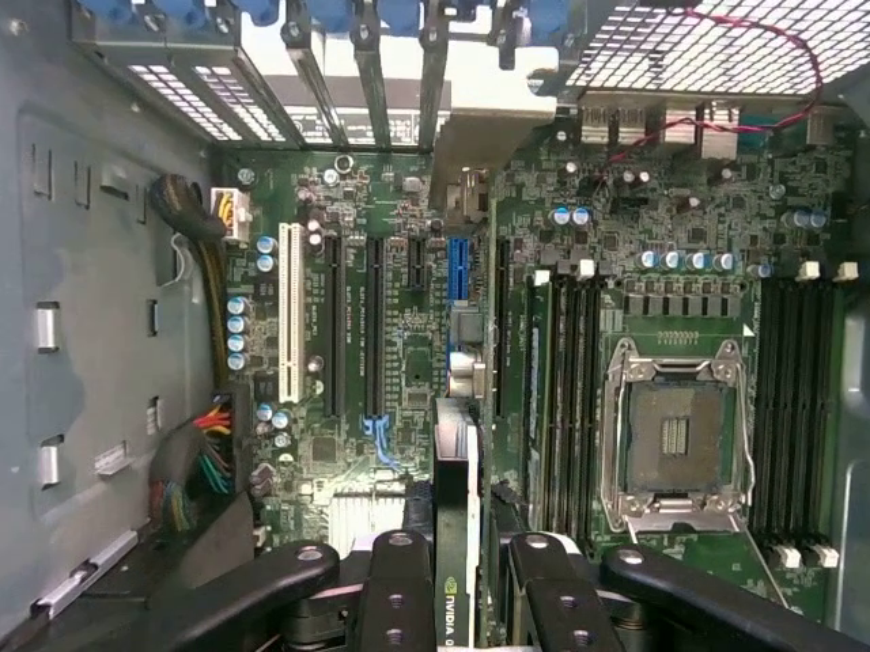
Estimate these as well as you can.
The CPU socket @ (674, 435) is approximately 0.078 m in width.
